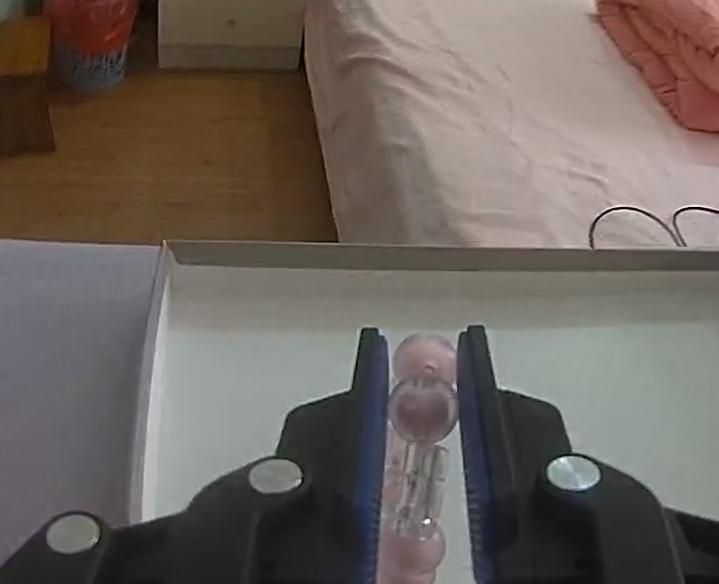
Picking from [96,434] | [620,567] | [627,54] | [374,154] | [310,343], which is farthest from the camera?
[627,54]

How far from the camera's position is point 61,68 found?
63.78 inches

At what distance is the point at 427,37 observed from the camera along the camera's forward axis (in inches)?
48.64

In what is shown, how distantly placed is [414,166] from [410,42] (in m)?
0.383

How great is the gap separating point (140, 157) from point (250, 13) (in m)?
0.547

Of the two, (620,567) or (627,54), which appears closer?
(620,567)

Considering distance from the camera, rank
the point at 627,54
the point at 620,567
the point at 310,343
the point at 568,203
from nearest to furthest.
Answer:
the point at 620,567
the point at 310,343
the point at 568,203
the point at 627,54

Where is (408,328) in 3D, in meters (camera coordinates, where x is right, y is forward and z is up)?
(0.023, 0.321, -0.018)

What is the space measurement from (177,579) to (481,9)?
1.483 meters

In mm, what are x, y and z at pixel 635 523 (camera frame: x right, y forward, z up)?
(30, 66, -27)

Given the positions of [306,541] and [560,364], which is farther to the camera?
[560,364]

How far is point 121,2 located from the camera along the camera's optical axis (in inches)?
61.56

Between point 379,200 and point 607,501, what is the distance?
3.245 feet

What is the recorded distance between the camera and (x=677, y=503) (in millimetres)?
269

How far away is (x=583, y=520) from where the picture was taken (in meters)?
0.070

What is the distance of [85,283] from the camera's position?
0.316m

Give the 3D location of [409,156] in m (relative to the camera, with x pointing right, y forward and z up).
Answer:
(0.074, 0.981, 0.203)

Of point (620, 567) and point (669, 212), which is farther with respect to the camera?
point (669, 212)

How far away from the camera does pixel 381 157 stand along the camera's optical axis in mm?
1045

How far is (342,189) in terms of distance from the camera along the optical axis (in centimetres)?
126.6

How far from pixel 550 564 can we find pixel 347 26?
4.502 ft

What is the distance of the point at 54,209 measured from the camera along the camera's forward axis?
54.24 inches

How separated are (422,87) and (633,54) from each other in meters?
0.566
